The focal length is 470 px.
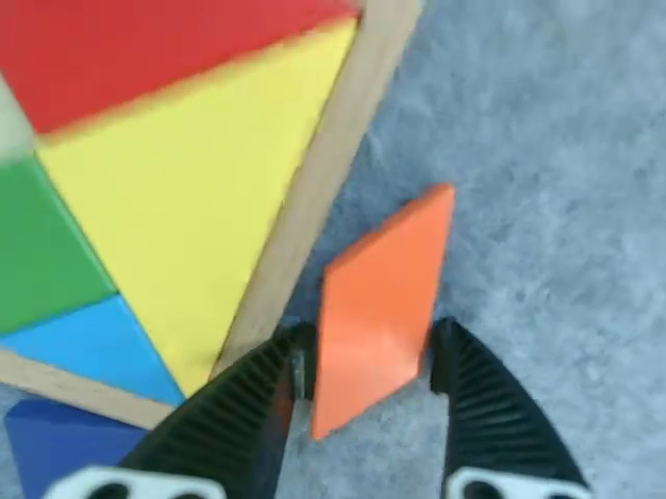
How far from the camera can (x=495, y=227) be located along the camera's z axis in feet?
0.35

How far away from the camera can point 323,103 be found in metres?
0.09

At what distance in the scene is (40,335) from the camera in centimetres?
10.7

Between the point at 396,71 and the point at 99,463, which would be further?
the point at 99,463

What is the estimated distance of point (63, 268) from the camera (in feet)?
0.33

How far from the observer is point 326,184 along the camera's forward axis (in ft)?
0.31

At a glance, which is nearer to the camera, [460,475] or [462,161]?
[460,475]

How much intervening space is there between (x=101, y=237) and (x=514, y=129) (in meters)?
0.09

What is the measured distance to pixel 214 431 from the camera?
0.09 metres

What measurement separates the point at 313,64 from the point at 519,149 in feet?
0.15

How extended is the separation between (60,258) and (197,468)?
5.4 cm

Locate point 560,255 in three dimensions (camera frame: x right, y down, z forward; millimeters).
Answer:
(50, 1, 109)

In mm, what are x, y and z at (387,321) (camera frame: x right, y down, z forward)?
(10, 17, 109)

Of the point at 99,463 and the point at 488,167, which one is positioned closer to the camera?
the point at 488,167

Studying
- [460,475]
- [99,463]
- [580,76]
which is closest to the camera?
[460,475]

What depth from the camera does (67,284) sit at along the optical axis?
0.334 ft

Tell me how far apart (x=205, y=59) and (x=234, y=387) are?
64 millimetres

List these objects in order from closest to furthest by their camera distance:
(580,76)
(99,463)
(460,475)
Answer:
(460,475), (580,76), (99,463)

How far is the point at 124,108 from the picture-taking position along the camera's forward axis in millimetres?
90

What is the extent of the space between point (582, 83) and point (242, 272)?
80 millimetres

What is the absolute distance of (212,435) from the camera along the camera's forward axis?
0.279 ft

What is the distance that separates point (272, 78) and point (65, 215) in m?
0.05

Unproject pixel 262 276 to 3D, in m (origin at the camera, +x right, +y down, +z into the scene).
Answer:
(-0.018, 0.006, 0.103)
